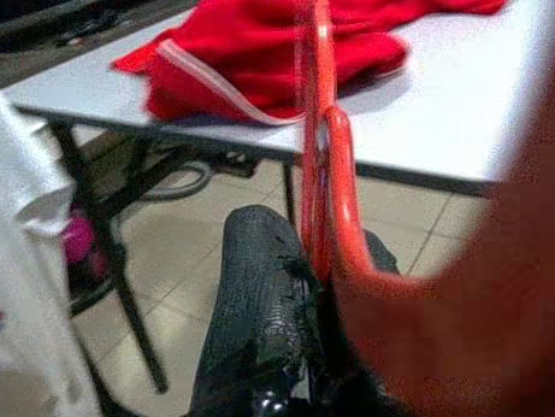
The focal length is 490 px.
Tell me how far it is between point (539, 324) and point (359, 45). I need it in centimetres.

Around 47.8 cm, point to point.

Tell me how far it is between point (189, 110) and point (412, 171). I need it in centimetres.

Around 22.9 cm, point to point.

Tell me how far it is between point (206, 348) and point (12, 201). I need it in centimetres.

Around 63.6 cm, point to point.

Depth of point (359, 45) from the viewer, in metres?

It's 0.494 m away.

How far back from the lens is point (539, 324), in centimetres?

Roughly 5.5 cm from the viewpoint.

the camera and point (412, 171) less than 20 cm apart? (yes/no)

no

